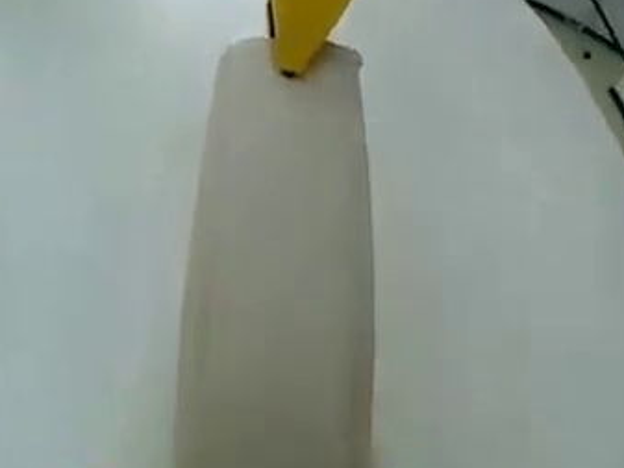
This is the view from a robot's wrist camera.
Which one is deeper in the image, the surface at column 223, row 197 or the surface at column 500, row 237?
surface at column 500, row 237

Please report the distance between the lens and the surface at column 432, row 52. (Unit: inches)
10.5

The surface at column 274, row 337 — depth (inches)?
3.8

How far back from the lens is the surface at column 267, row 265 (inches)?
4.1

